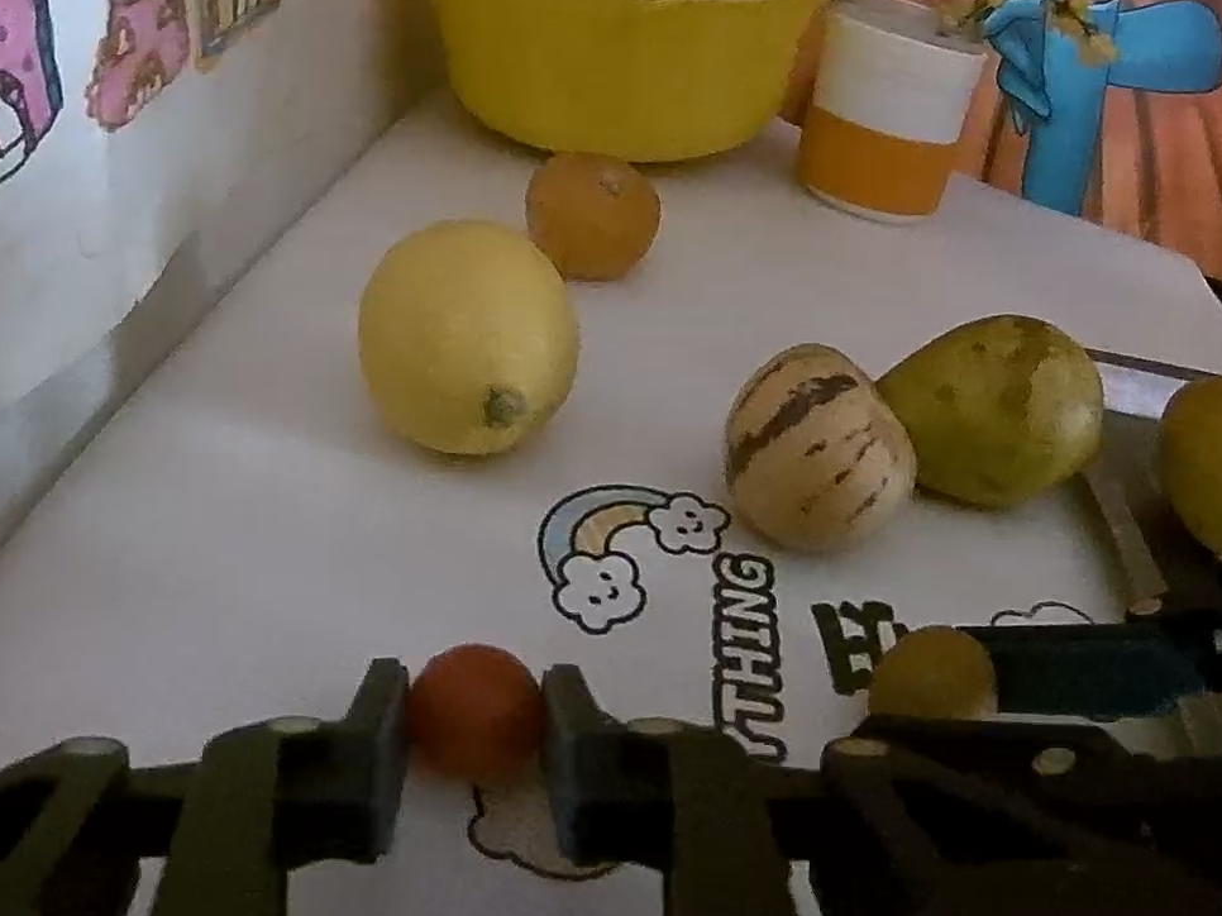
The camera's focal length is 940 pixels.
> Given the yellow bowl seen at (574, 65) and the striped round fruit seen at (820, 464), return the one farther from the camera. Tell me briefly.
I think the yellow bowl.
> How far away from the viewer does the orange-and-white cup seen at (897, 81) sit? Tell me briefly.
It's roughly 36.6 centimeters from the lens.
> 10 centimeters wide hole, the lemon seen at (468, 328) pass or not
Yes.
